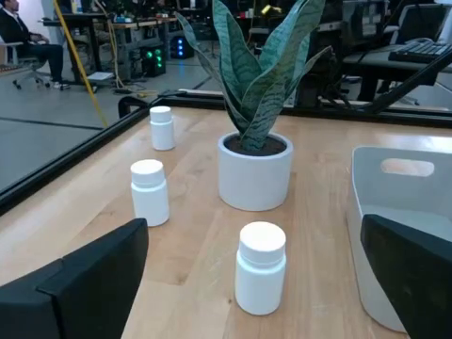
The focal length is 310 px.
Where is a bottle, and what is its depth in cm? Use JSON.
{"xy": [261, 253], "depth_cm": 22.7}
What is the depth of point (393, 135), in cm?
62.7
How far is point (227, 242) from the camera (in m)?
0.339
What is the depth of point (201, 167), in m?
0.493
